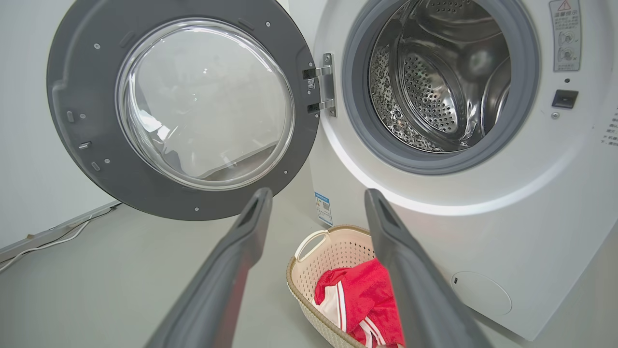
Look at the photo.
**Question:** Which of these two is further from the camera: point [192, 102], point [247, 234]?
Options: point [247, 234] | point [192, 102]
**Answer:** point [192, 102]

**Question:** What's the depth of point [554, 204] in this frame?
Options: 18 centimeters | 32 centimeters | 11 centimeters
**Answer:** 32 centimeters

**Question:** what's the real distance point [381, 303] to point [192, 102]
Options: 29 centimeters | 54 centimeters
**Answer:** 54 centimeters

**Question:** Using depth, how far is point [127, 50] from point [284, 213]?
Options: 72 centimeters | 34 centimeters
**Answer:** 72 centimeters

**Question:** Please tell me the depth of point [381, 303] as seen from the camera.
Options: 11 centimeters | 50 centimeters | 24 centimeters | 106 centimeters
**Answer:** 50 centimeters

